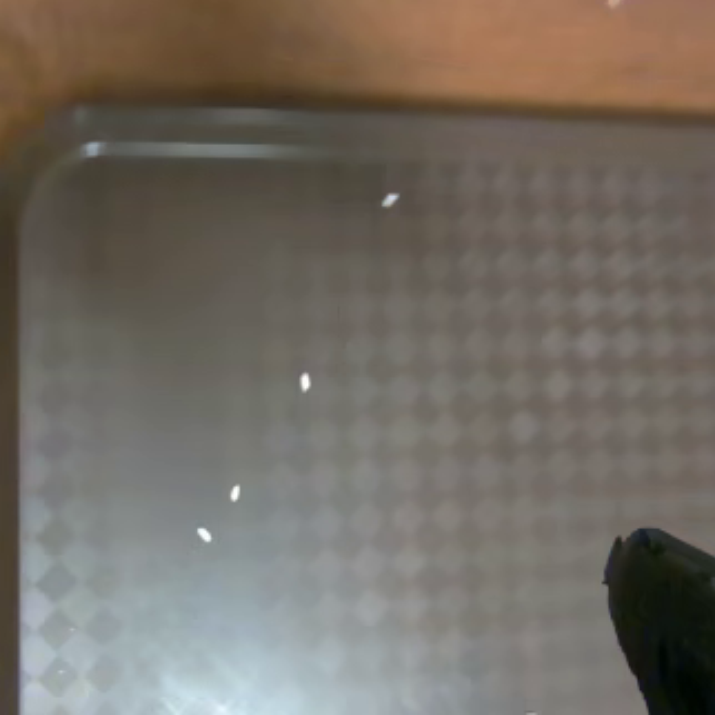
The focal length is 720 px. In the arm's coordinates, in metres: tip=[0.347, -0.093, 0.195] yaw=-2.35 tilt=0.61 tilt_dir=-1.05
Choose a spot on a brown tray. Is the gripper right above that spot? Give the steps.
Brown tray: pixel (536, 360)
Where the gripper would land: (169, 462)
Gap right in the image ≈ 0.159 m
Gap up in the image ≈ 0.044 m
Image right, in the arm's axes = (cos(yaw), sin(yaw)) = (cos(-2.35), sin(-2.35)) = (-0.703, -0.711)
Image up, in the arm's axes = (-sin(yaw), cos(yaw)) = (0.711, -0.703)
Move = gap right · image right + gap up · image up = 0.159 · (-0.703, -0.711) + 0.044 · (0.711, -0.703) = (-0.080, -0.144) m
Target = tip + move = (0.347, -0.093) + (-0.080, -0.144) = (0.267, -0.237) m
Distance to move = √((-0.080)² + (-0.144)²) = 0.165 m
Lined up (within 0.02 m)? 0.165 ≥ 0.02, so no
